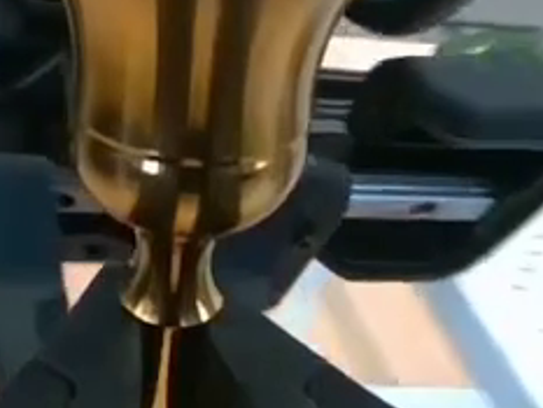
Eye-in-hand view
Compute the depth of the point at x=22, y=115 in camera coordinates.
147 mm
Find the depth of the point at x=166, y=47.
71 mm
Compute the depth of the point at x=231, y=68 in camera coordinates.
73 mm
please estimate depth for the point at x=134, y=297
89 mm
If I'm looking through this camera, how far away is the point at x=199, y=52?
71 mm
